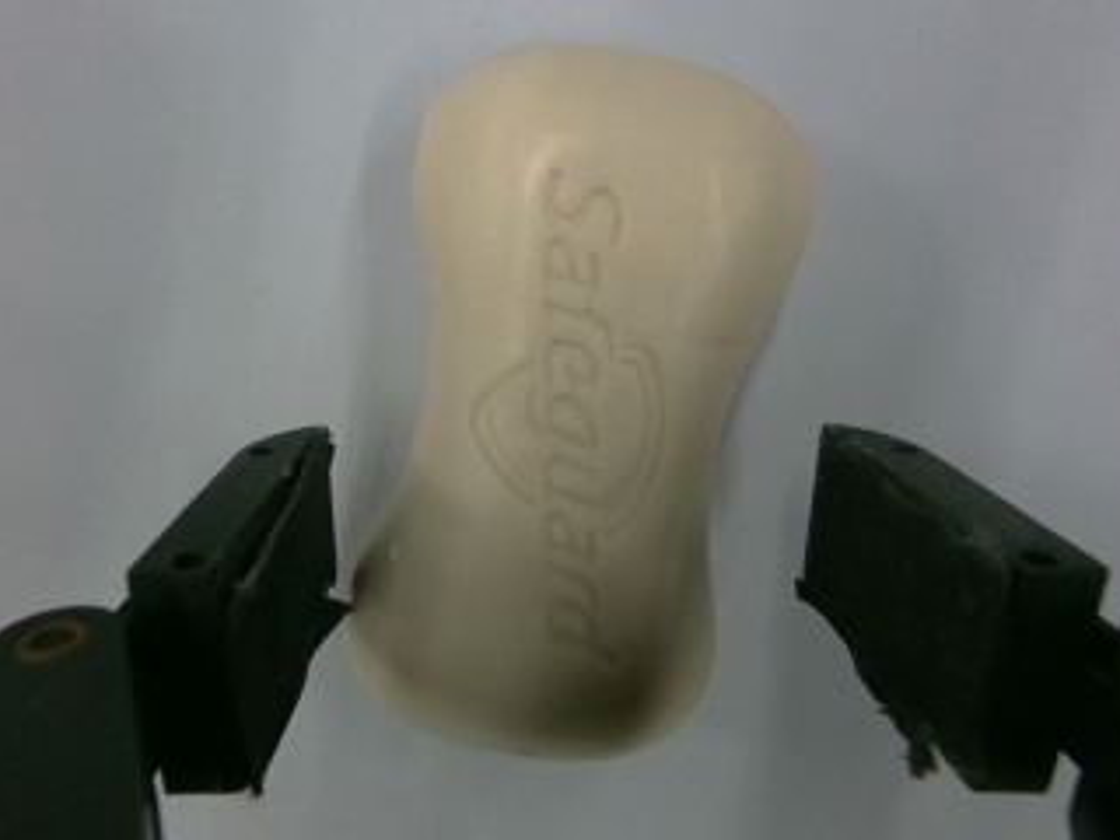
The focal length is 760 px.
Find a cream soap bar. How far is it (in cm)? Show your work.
Pixel: (610, 176)
Edges: (501, 748), (639, 55)
Apparent size = √((639 - 501)² + (748 - 55)²) = 707 px
Actual size ≈ 9.2 cm
Depth = focal length × actual size / apparent size = 760 × 9.2 / 707 = 9.9 cm
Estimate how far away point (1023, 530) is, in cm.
7.1
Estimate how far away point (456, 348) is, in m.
0.081
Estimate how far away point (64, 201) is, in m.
0.115
